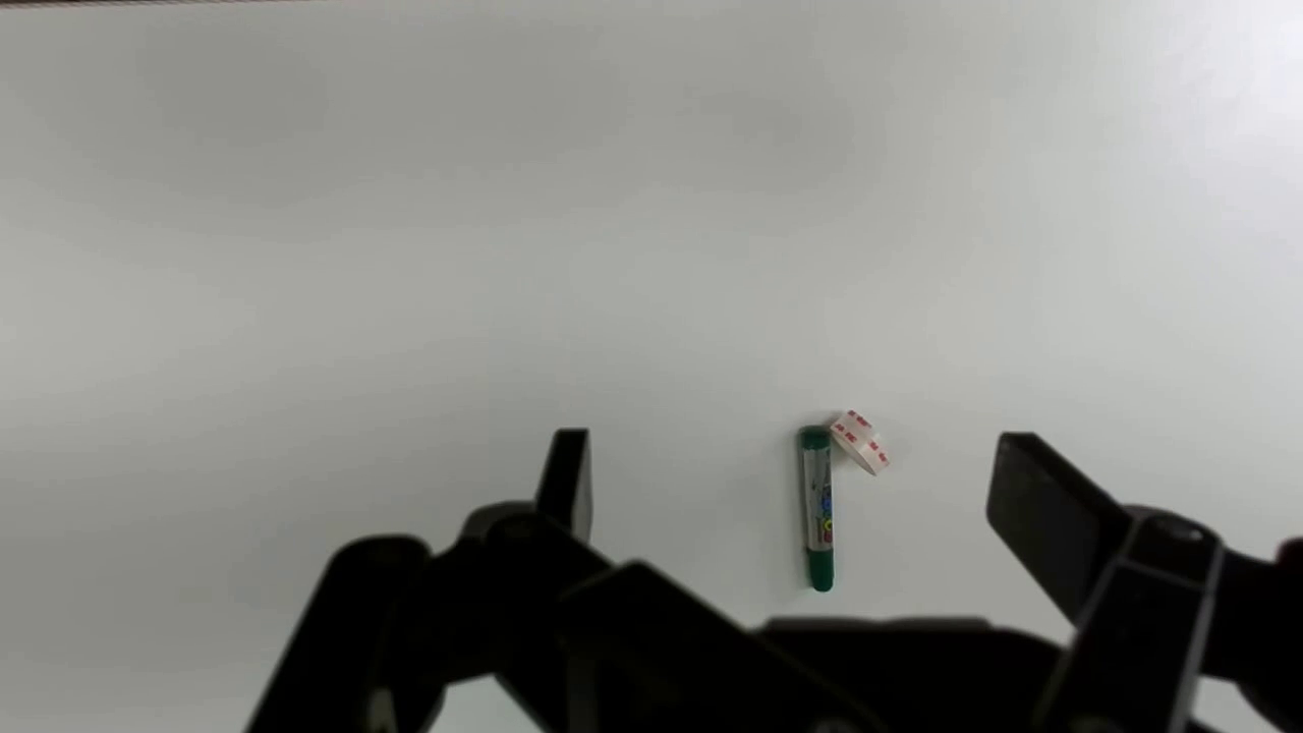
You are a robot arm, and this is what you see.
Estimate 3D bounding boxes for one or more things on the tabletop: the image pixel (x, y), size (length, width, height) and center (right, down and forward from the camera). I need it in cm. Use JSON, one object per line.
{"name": "white red tape roll", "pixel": [853, 432], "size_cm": [4.1, 2.3, 4.2], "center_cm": [13.4, 4.9, 49.8]}
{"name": "green marker", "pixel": [814, 441], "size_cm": [11.8, 1.9, 1.9], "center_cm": [11.3, 9.9, 51.5]}

